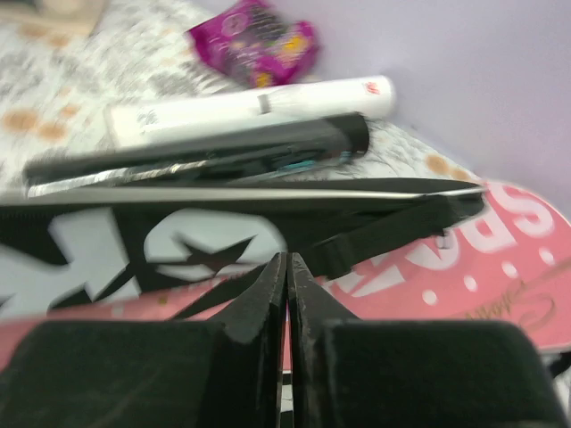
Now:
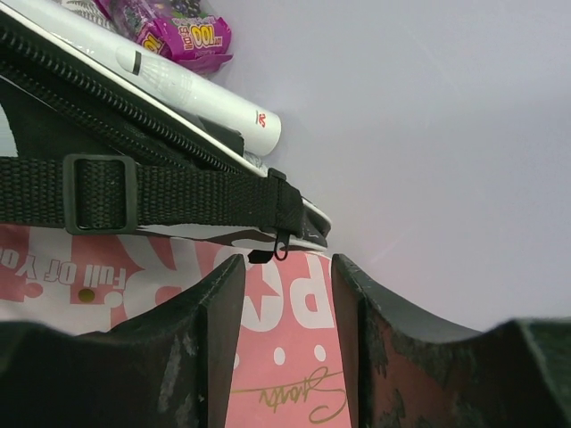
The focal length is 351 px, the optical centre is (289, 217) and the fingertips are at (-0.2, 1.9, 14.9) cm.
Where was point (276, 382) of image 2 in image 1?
[475, 305]
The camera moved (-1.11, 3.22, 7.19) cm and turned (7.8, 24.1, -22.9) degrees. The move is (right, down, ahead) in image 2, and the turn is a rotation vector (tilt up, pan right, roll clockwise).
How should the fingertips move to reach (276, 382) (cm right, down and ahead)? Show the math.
Same point in image 1: (475, 305)
Lens distortion: small
Corrected for the turn = (475, 305) rotated by (-7.8, -24.1, 22.9) degrees = (267, 381)
Shift in x = 267 - 276 = -9 px, too small to triangulate
Estimated depth ≈ 34.1 cm
Right of the camera ≈ -1.3 cm
Down from the camera ≈ 16.2 cm
Offset = (right, down, depth) - fingertips = (-1.3, 16.2, 34.1) - (-0.2, 1.9, 14.9) = (-1.1, 14.3, 19.2) cm
Between the fingers? no
